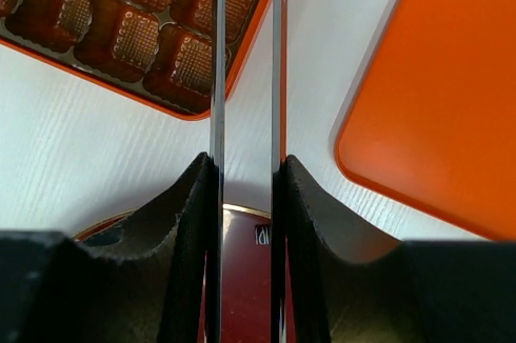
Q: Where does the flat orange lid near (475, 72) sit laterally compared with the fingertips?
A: Right: 0.151 metres
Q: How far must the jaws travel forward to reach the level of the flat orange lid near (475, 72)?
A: Around 0.117 metres
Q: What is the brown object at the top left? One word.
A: Tray
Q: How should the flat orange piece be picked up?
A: Grip it gently by its raised edge so it doesn't bend or slip.
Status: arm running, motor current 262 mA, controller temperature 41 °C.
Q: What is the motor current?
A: 262 mA
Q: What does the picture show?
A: A gripper's two dark fingers are above a pale surface with a brown compartment tray, a flat orange piece and a dark red rounded object.
